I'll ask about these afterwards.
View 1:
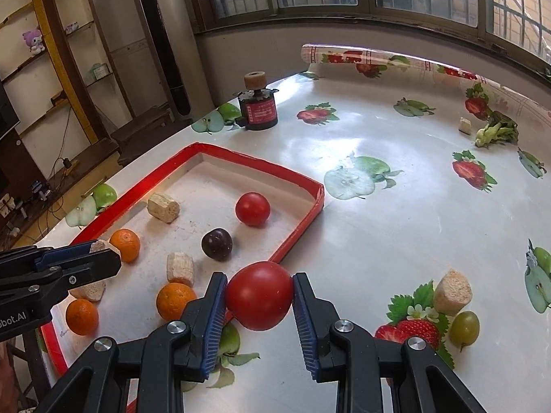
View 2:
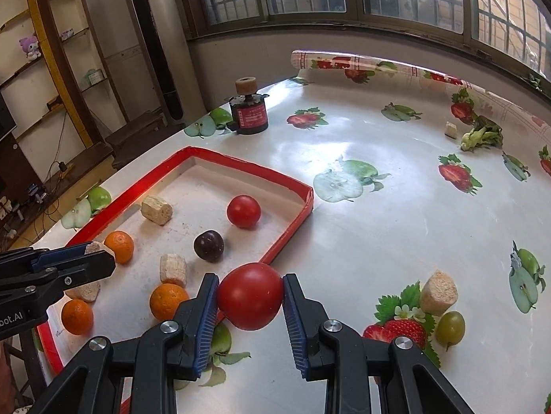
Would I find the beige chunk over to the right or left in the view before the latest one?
right
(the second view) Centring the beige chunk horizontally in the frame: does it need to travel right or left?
left
